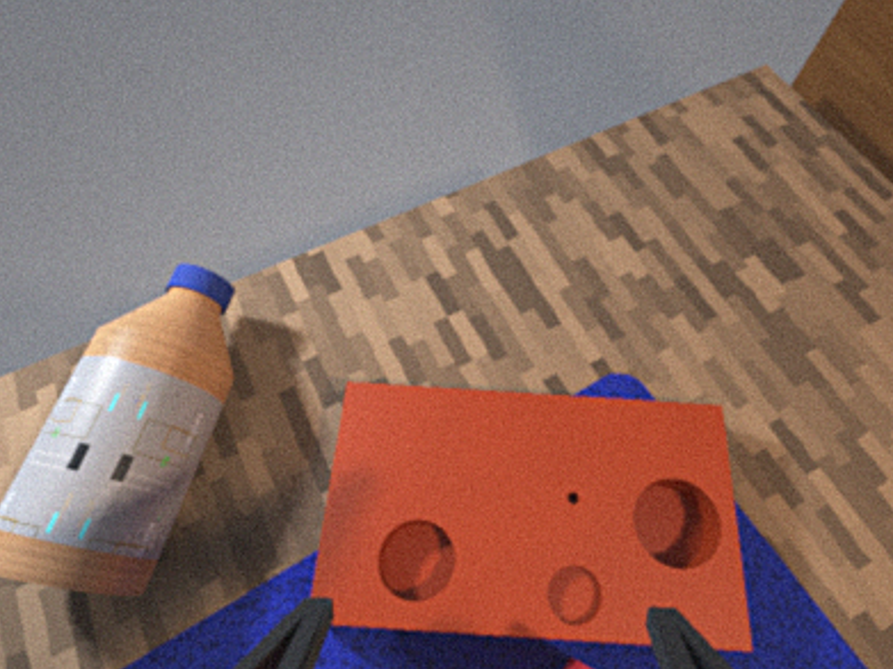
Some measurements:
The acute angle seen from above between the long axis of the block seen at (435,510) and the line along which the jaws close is 2 degrees.
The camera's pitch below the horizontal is 63 degrees.
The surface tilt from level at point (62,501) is 13 degrees.
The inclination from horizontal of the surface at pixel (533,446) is 0 degrees.
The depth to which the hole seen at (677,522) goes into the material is 2 cm.
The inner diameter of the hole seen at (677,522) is 4 cm.
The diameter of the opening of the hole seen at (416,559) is 3 cm.
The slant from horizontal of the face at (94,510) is 34 degrees.
